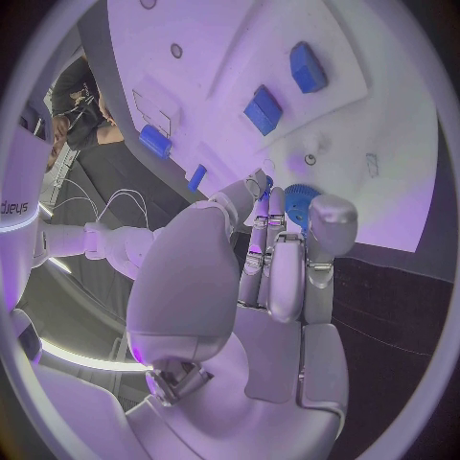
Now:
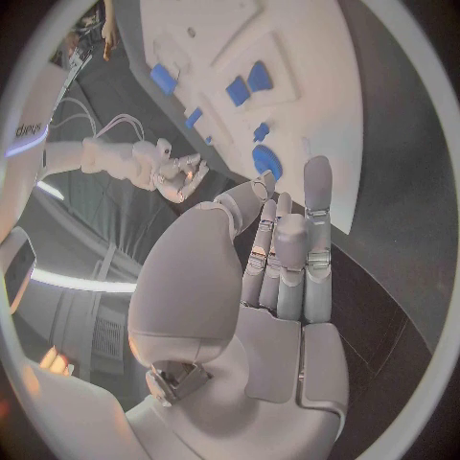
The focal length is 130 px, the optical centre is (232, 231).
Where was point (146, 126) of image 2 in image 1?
[149, 199]
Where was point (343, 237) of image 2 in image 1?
[406, 255]
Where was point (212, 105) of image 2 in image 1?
[218, 155]
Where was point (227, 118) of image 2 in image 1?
[242, 164]
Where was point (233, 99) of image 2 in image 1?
[261, 122]
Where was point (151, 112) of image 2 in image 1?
[153, 186]
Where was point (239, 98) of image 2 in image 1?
[271, 118]
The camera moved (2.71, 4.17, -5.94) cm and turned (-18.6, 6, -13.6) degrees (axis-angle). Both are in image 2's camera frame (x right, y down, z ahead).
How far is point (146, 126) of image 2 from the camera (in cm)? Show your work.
Same point in image 1: (149, 199)
Lens distortion: too large to triangulate
Depth ≈ 88.2 cm
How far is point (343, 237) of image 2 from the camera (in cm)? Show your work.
Same point in image 1: (406, 255)
Lens distortion: too large to triangulate
Depth ≈ 16.4 cm
